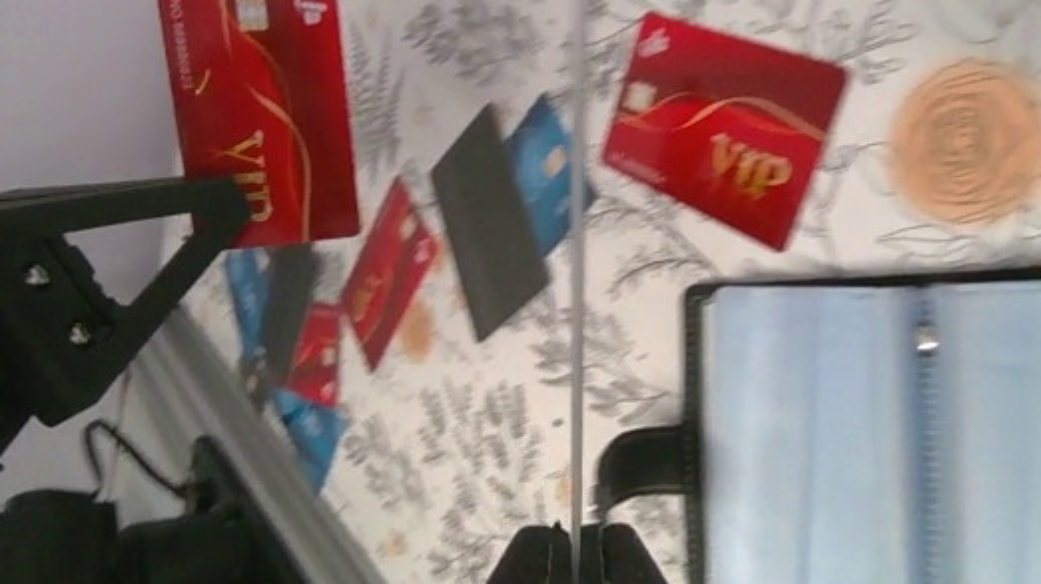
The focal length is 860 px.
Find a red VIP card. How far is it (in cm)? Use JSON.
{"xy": [310, 381], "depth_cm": 47.4}
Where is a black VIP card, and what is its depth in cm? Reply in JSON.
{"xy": [487, 218], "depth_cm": 34.9}
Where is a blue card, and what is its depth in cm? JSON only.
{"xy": [539, 142], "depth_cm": 32.7}
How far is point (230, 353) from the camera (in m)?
0.570
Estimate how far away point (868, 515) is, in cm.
21.0
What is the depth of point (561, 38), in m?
0.319
